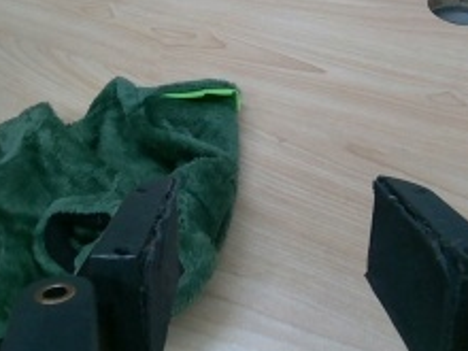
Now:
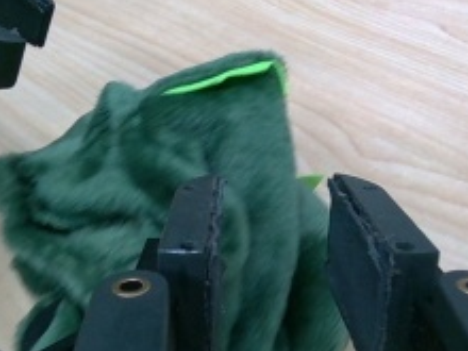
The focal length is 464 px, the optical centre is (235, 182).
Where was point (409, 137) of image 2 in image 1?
hidden
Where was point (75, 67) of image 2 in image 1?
out of view
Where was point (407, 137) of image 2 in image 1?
hidden
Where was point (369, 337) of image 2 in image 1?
on the gripper
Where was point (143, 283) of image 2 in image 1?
on the gripper
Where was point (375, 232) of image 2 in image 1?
on the gripper
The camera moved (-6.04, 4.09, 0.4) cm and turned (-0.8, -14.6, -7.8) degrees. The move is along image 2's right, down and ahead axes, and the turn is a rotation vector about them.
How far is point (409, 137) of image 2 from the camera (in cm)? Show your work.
In image 1: hidden, so can't triangulate
Depth by eye ≈ 22.7 cm
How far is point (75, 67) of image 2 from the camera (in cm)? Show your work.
In image 1: out of view, so can't triangulate
Depth by eye ≈ 33.5 cm
